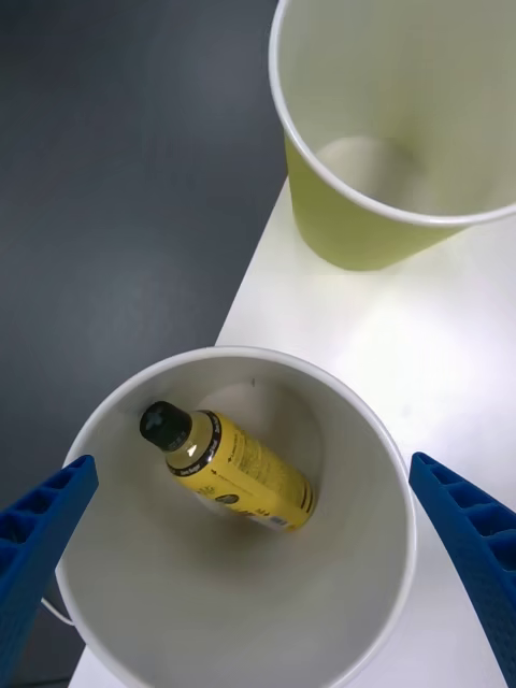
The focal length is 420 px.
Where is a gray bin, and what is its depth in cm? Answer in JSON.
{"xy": [161, 581], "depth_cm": 30.9}
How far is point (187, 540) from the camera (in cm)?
37.7
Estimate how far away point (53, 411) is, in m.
0.484
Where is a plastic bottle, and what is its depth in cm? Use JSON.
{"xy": [238, 468], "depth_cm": 32.3}
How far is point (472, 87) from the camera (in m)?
0.349
